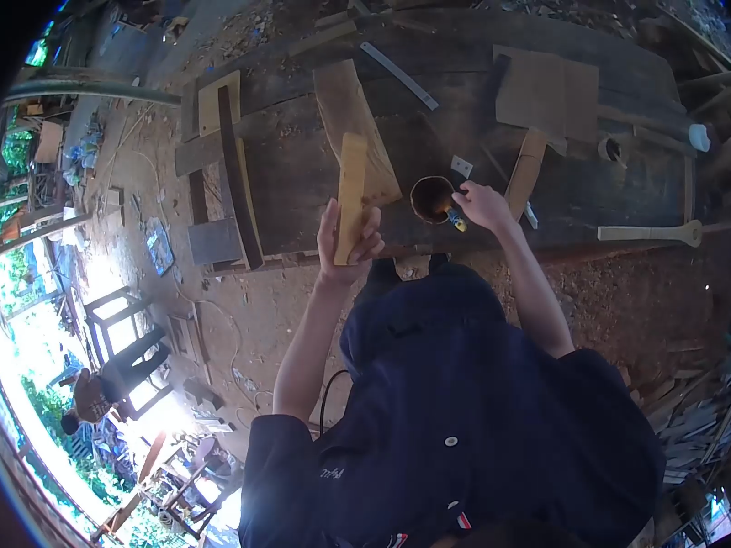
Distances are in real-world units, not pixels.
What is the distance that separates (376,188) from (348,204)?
306mm

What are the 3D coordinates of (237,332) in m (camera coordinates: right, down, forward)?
(-0.950, 0.418, 1.885)

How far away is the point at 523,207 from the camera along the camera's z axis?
0.70 meters

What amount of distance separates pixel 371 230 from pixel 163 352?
109.87 inches

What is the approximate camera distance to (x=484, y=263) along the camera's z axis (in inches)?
56.64

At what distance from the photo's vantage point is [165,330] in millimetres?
2081

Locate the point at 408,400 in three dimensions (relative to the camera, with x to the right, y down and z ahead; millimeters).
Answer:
(46, 141, 287)

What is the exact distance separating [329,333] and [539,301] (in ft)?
1.18

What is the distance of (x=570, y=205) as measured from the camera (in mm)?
670

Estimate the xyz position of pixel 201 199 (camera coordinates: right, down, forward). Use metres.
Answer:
(-0.681, -0.309, 0.987)

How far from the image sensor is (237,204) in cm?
82.3

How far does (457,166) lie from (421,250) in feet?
0.90

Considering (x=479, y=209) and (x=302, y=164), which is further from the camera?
(x=302, y=164)

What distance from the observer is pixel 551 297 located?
399mm

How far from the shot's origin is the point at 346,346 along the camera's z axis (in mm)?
566

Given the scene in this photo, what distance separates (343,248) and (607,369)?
1.398 feet

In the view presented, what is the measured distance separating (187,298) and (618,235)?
2678 mm

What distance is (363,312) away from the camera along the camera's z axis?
602 millimetres

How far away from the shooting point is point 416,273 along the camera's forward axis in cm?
148.6
